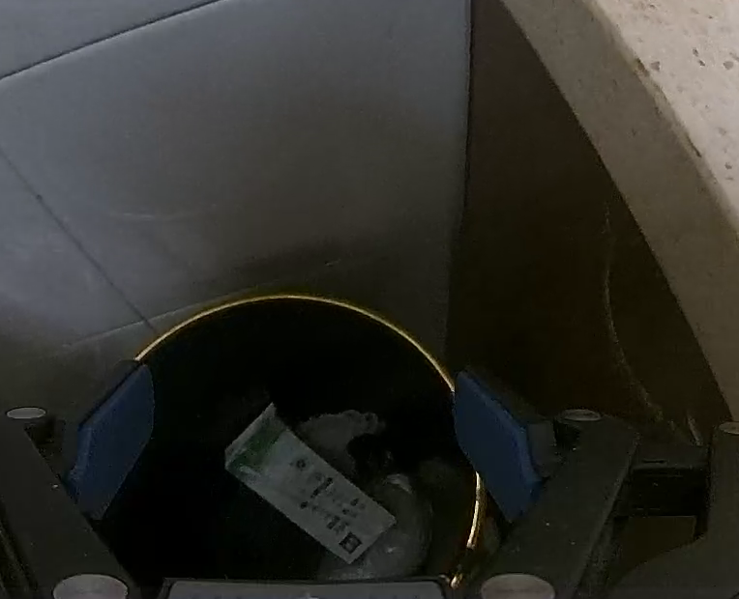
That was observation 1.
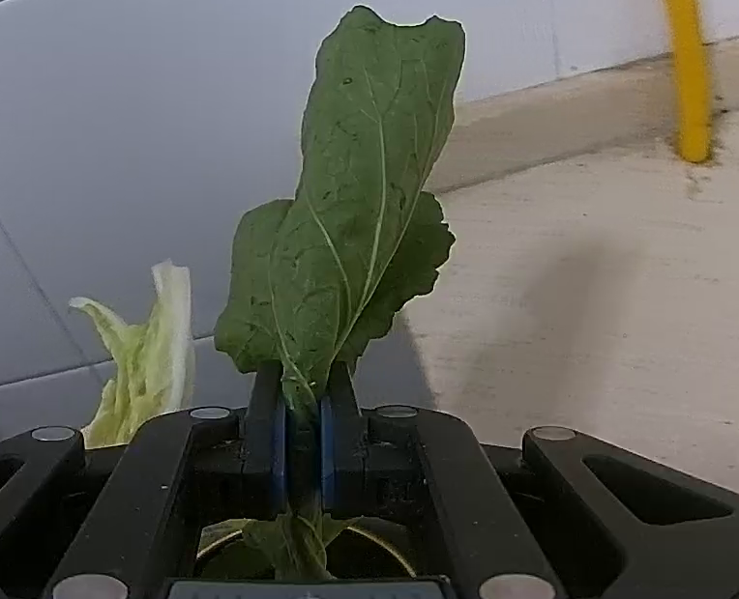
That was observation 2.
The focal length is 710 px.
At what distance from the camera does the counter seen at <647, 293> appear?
approx. 316 millimetres
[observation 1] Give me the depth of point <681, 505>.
approx. 88 millimetres
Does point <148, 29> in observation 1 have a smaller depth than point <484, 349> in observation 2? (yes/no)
yes
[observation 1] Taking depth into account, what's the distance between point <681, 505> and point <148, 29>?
approx. 258 millimetres
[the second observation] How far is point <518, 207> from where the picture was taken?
approx. 375 millimetres
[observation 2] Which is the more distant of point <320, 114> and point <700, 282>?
point <700, 282>
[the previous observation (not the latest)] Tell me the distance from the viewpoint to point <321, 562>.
approx. 534 millimetres
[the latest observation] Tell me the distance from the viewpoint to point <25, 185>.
approx. 358 millimetres
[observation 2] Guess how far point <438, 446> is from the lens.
approx. 90 millimetres
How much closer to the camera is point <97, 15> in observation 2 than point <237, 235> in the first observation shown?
114 millimetres
